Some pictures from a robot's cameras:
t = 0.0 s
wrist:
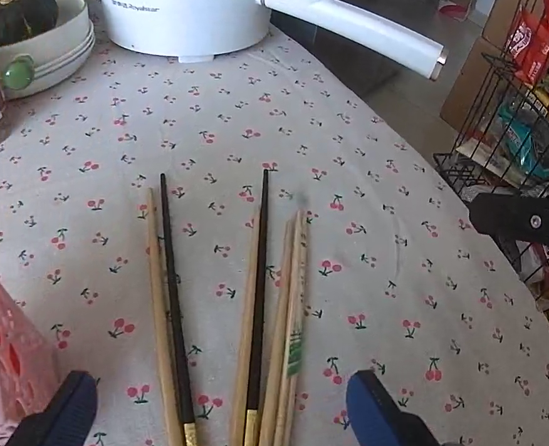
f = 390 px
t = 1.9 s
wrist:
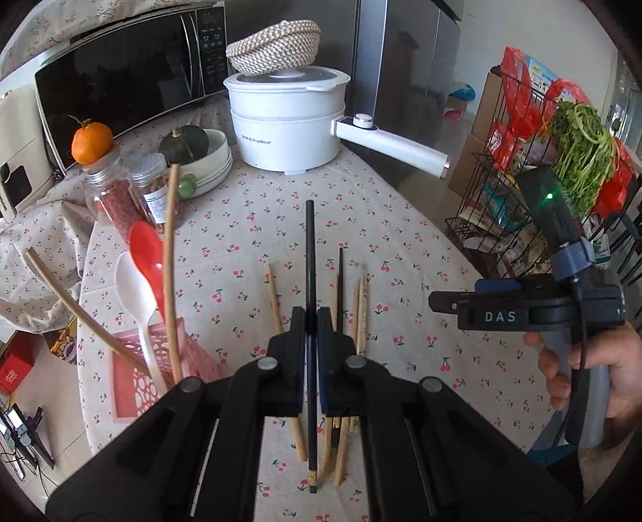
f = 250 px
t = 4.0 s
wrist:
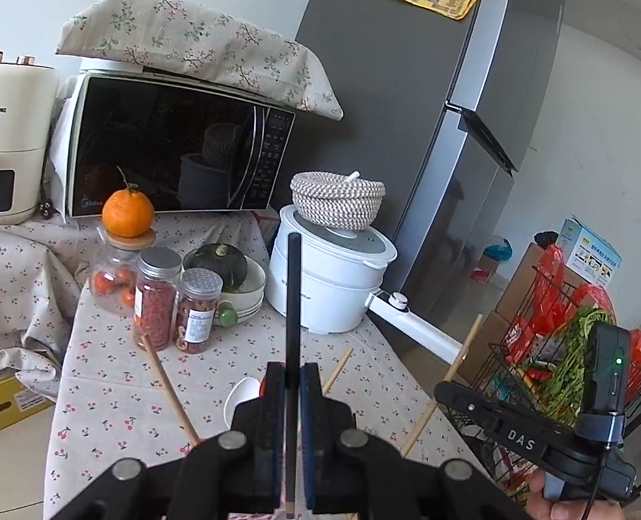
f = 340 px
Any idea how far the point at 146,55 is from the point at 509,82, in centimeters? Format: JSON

{"answer_cm": 83.4}

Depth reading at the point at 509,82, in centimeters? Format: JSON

{"answer_cm": 70.9}

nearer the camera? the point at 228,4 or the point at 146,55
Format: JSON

{"answer": "point at 146,55"}

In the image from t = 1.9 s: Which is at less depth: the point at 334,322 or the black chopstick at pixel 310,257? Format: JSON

{"answer": "black chopstick at pixel 310,257"}

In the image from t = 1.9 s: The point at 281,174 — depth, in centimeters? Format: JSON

{"answer_cm": 45.7}

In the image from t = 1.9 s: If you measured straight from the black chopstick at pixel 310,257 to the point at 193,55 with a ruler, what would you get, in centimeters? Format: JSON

{"answer_cm": 55.2}

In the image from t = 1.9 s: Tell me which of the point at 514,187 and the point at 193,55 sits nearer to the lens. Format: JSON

{"answer": "point at 514,187"}

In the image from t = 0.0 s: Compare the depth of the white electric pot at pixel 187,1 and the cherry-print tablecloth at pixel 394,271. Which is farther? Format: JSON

{"answer": "white electric pot"}

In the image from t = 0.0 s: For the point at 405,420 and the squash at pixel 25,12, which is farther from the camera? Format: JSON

{"answer": "squash at pixel 25,12"}

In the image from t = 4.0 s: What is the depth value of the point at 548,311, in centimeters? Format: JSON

{"answer_cm": 52.8}

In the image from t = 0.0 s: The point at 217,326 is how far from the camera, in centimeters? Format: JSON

{"answer_cm": 23.6}

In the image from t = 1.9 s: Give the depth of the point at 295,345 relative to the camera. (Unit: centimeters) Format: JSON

{"answer_cm": 8.5}

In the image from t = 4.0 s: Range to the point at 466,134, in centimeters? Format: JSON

{"answer_cm": 65.0}

